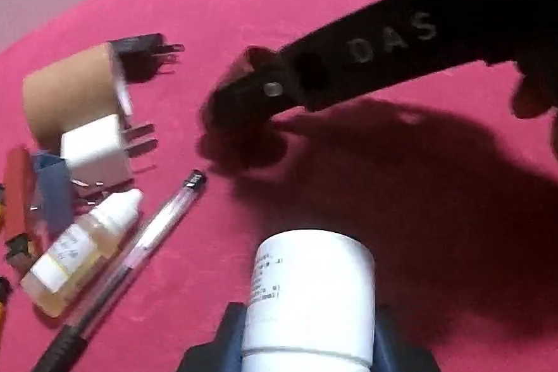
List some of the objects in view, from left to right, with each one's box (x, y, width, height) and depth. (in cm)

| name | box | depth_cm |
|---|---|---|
| brown cardboard roll | [23, 43, 109, 111] | 15.0 |
| white power adapter | [61, 115, 95, 80] | 14.8 |
| black plug adapter | [110, 33, 74, 49] | 20.8 |

